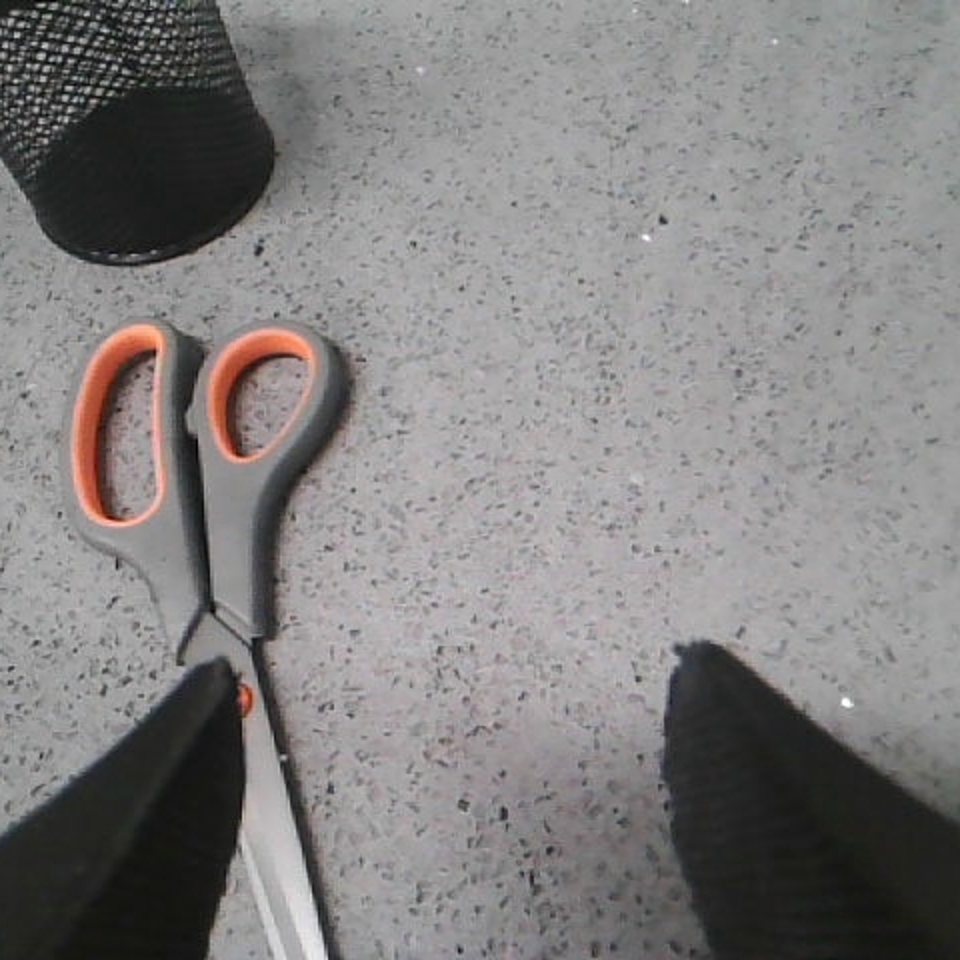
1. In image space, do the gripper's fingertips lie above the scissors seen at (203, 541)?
No.
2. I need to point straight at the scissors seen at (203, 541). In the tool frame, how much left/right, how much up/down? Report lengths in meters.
Left 0.07m and down 0.04m.
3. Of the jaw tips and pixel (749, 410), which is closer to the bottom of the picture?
The jaw tips.
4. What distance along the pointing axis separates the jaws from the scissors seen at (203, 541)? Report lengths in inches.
5in.
